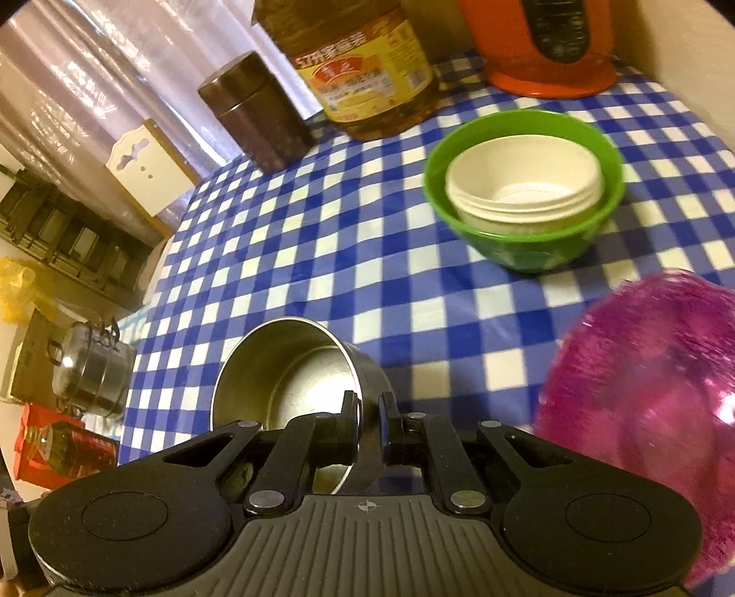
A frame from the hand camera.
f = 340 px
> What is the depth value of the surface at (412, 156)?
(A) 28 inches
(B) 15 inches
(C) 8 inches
B
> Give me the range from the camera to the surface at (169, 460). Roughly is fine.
3 inches
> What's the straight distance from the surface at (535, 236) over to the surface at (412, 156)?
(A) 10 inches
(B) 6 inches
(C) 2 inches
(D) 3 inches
A
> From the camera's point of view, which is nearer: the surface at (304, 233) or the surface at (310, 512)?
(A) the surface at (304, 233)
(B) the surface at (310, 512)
B
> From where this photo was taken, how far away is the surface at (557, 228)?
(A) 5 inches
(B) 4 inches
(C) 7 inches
C
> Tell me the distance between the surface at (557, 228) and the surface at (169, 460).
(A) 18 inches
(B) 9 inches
B
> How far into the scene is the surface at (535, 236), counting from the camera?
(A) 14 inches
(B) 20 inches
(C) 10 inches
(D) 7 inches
D
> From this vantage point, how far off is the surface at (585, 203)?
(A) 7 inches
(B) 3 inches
A
